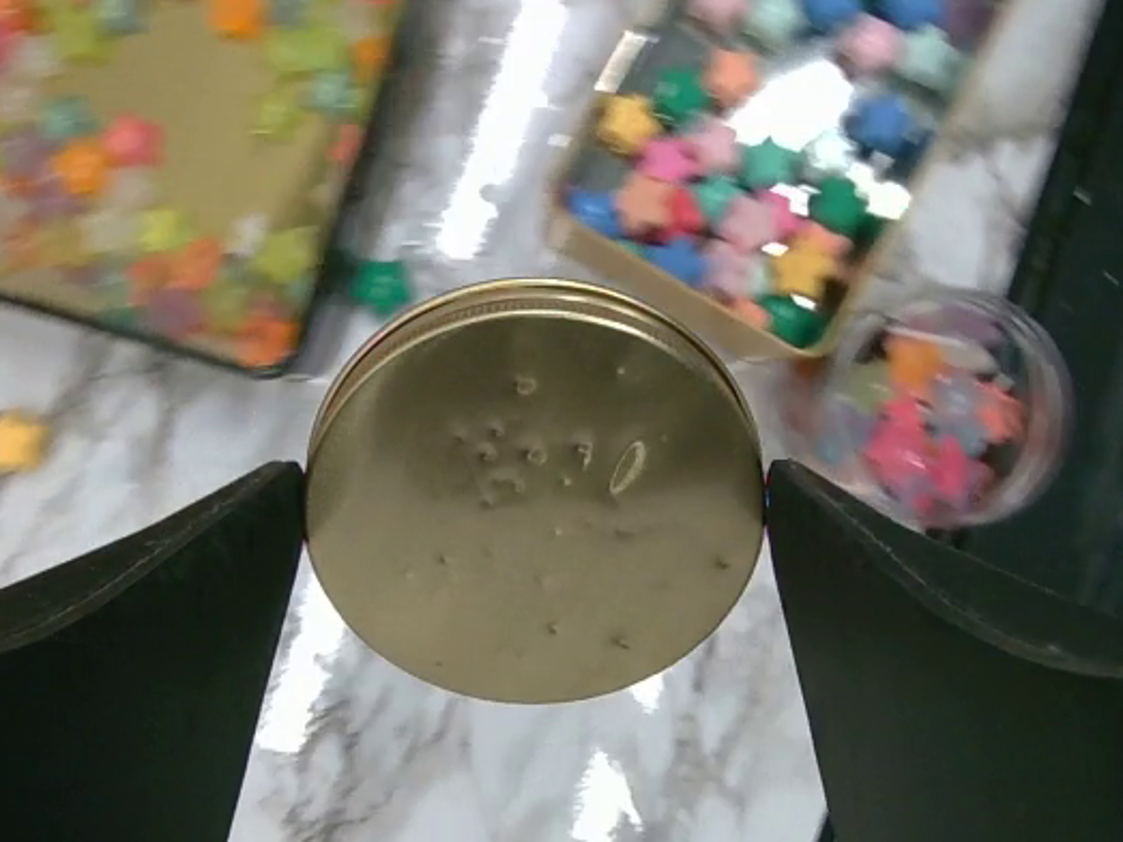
Operator: I want to know how far the orange star seen at (728, 76) is from the gold round lid seen at (537, 488).
Robot: 0.239 metres
Operator: For my lab report, what is the width of the gold round lid seen at (537, 488)?
Robot: 0.075 metres
Operator: So which is further, the gold round lid seen at (537, 488) or the orange star seen at (728, 76)?
Robot: the orange star
